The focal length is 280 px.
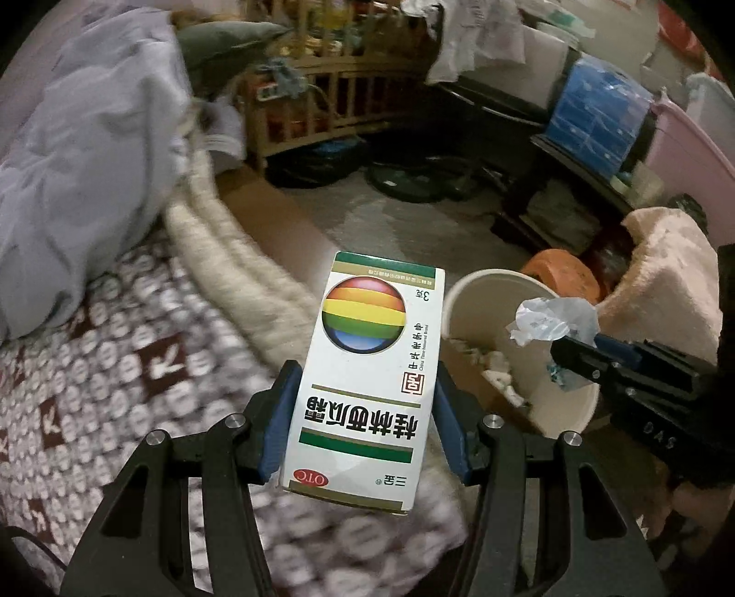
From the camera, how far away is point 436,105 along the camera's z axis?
985 mm

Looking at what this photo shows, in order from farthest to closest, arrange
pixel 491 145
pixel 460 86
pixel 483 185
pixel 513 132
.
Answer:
pixel 483 185, pixel 491 145, pixel 513 132, pixel 460 86

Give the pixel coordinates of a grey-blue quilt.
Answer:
[83,152]

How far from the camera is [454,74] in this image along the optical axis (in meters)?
0.663

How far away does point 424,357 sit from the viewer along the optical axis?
0.342 feet

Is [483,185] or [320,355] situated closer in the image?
[320,355]

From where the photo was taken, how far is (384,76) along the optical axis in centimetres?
85.5

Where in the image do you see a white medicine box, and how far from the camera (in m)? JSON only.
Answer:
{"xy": [368, 372], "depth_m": 0.102}

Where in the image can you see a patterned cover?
[115, 368]

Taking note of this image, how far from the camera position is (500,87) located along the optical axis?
764 millimetres

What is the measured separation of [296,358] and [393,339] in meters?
0.085

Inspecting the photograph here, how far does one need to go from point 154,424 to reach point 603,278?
1.103 meters

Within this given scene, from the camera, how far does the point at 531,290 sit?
15.46 inches

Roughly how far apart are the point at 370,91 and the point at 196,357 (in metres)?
1.117

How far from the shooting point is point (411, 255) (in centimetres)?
90.3

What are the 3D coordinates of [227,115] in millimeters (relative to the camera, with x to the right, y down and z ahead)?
(-187, -253, 295)

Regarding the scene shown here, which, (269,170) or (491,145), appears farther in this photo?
(491,145)

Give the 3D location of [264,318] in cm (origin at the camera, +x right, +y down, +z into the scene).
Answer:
(-6.6, 1.2, 18.1)

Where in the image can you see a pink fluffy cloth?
[671, 285]

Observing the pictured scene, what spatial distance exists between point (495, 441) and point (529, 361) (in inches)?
18.45

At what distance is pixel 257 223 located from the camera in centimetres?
28.1
